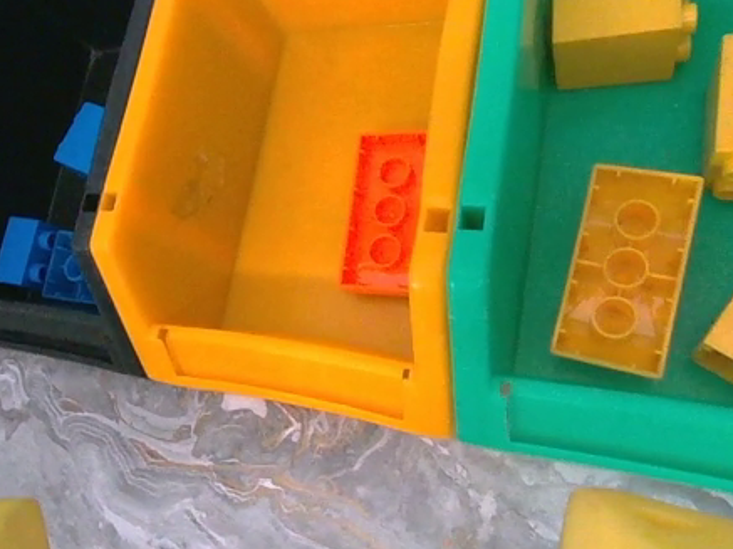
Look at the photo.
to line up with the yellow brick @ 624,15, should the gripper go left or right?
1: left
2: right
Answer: 2
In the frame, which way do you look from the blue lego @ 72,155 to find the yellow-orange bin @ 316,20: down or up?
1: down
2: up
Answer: 2
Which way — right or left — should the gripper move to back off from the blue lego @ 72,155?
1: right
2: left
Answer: 1
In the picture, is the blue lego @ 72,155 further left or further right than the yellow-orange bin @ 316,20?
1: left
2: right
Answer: 1
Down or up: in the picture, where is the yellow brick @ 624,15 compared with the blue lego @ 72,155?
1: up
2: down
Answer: 1
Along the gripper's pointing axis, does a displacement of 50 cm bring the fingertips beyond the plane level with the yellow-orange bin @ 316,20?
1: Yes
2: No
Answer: 1
